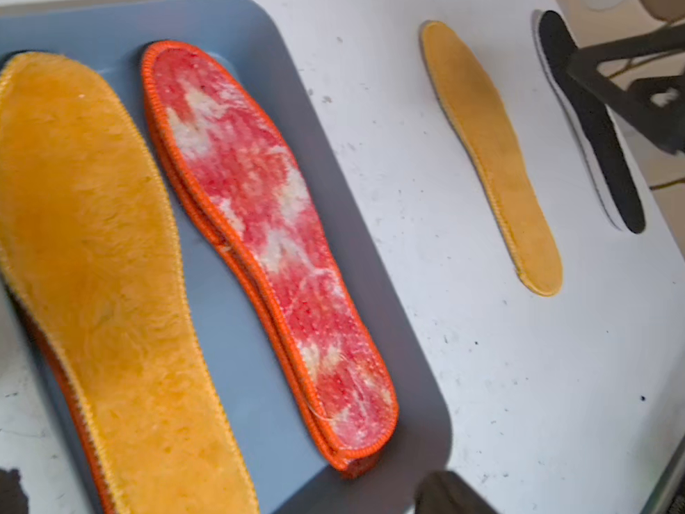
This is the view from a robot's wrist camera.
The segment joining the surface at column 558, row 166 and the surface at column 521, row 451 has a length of 26 cm.
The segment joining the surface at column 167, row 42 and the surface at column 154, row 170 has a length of 8 cm.
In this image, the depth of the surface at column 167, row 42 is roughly 24 cm.
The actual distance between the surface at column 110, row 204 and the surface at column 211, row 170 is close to 6 cm.
